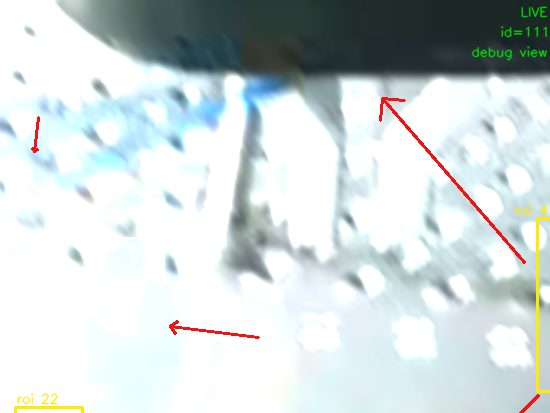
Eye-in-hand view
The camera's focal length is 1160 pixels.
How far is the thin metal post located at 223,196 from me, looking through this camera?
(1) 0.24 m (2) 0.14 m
(1) 0.24 m

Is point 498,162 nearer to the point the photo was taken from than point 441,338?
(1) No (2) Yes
(1) No

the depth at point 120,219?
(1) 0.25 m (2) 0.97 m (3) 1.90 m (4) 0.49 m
(1) 0.25 m

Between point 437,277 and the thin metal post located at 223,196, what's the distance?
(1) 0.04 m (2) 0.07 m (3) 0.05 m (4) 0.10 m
(3) 0.05 m

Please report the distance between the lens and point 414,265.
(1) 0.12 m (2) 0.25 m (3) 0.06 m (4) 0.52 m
(2) 0.25 m

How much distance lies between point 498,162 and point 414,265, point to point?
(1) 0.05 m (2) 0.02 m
(1) 0.05 m

